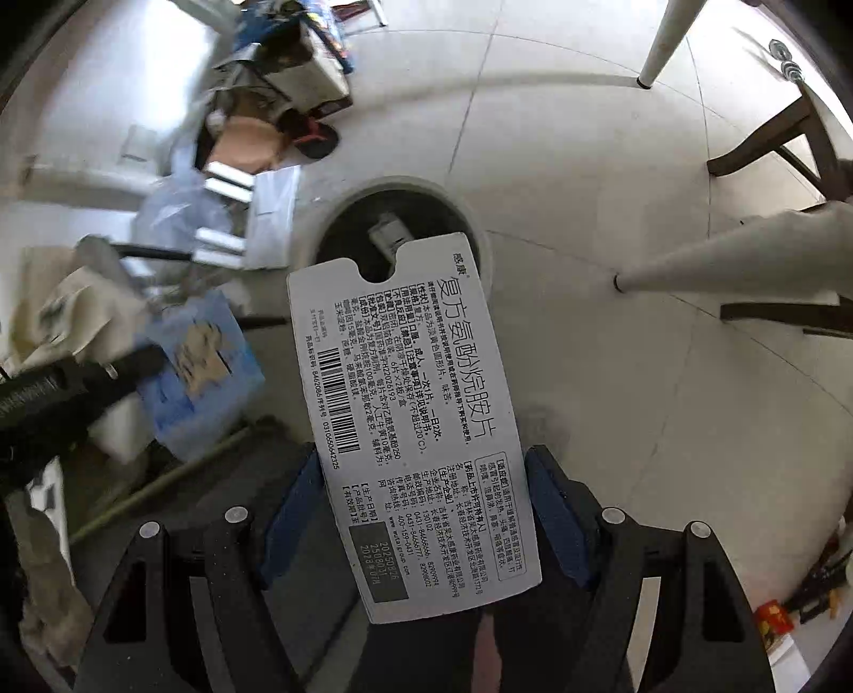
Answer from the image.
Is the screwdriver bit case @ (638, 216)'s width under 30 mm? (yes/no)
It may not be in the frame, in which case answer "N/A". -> N/A
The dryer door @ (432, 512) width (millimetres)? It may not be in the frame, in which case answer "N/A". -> N/A
Is there a flat grey medicine box in view? (yes/no) -> Yes.
